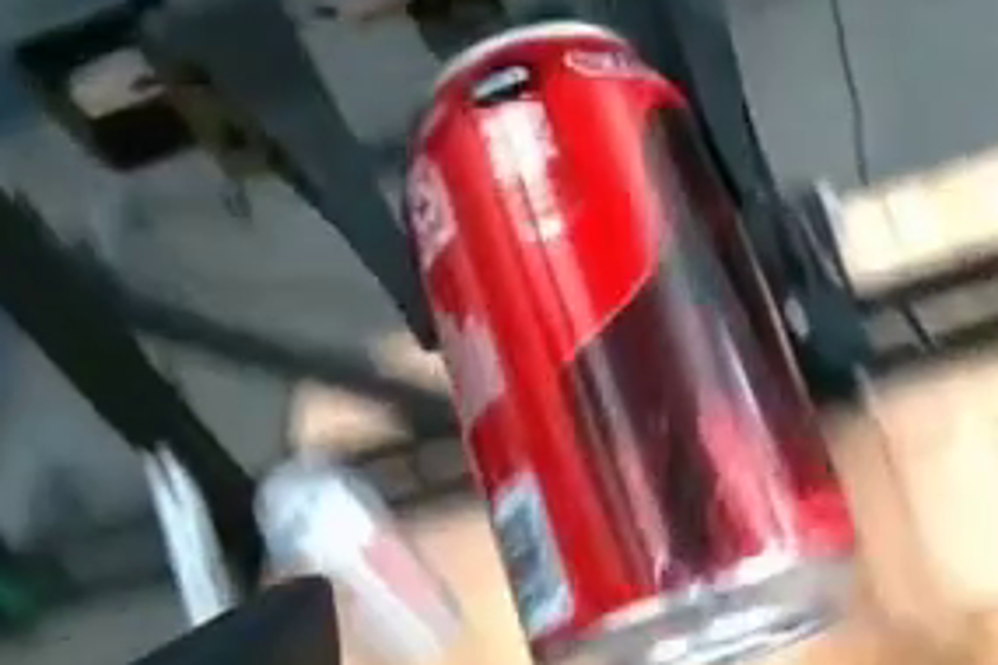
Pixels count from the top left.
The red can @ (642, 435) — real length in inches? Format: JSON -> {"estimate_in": 4.9}
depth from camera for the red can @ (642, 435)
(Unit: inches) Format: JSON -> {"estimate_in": 7.5}
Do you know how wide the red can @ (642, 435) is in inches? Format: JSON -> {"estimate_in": 2.4}
